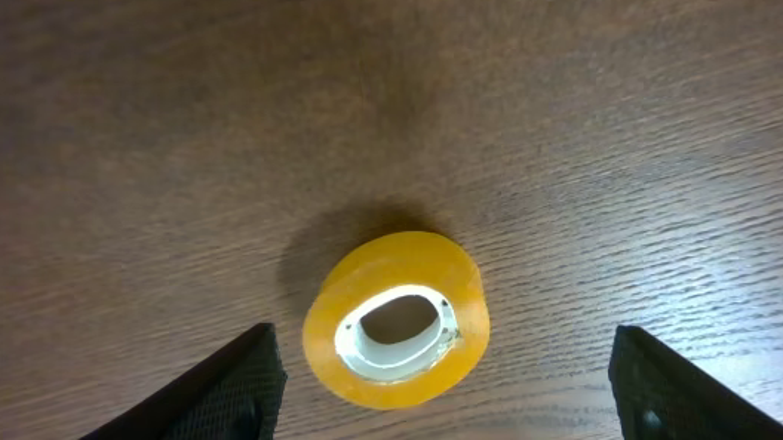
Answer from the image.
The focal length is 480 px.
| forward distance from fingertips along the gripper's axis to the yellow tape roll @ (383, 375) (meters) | 0.04 |
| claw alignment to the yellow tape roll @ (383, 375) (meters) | 0.02 to the left, 0.05 down |
